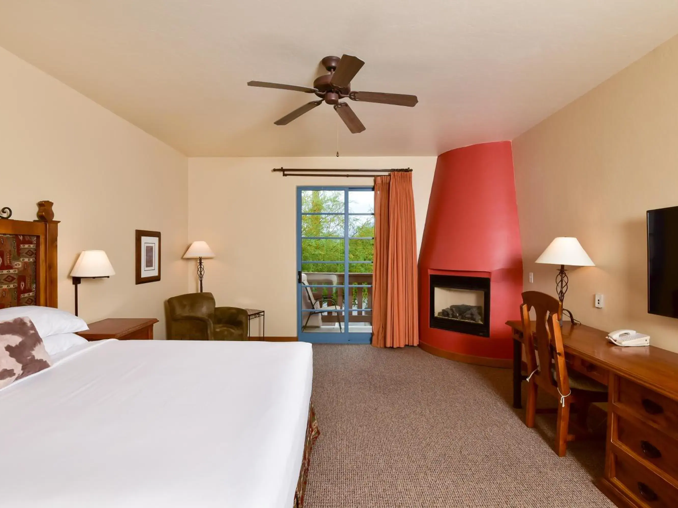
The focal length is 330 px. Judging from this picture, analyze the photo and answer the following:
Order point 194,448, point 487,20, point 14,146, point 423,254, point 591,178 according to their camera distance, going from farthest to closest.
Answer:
point 423,254 > point 591,178 > point 14,146 > point 487,20 > point 194,448

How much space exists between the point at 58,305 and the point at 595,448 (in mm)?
3981

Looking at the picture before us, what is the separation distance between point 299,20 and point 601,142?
2.36 m

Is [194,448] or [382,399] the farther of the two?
[382,399]

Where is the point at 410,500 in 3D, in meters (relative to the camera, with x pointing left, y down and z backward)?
(-0.38, 1.30, -1.73)

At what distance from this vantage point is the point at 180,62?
226cm

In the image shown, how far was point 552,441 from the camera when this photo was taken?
2.26 meters

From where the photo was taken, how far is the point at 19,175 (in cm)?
224

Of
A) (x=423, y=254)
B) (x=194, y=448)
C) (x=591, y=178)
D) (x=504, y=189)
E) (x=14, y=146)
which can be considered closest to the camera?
(x=194, y=448)

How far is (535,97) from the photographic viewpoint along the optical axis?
2.72 m

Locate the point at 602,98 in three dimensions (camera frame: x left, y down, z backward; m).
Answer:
(-1.99, -1.18, -2.48)

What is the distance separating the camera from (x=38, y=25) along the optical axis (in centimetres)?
190

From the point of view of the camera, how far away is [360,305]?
4662mm

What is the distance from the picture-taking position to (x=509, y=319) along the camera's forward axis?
3.75 meters

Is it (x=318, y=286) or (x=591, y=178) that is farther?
(x=318, y=286)

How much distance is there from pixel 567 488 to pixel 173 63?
358cm

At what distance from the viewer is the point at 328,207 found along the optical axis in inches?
181

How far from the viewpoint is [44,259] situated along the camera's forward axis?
238 centimetres

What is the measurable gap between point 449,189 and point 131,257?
12.0 ft

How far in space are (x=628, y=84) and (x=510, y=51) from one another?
94 centimetres

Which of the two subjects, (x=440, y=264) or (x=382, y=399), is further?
(x=440, y=264)

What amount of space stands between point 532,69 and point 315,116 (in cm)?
177

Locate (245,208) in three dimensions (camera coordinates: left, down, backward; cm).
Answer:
(129, -63, -456)
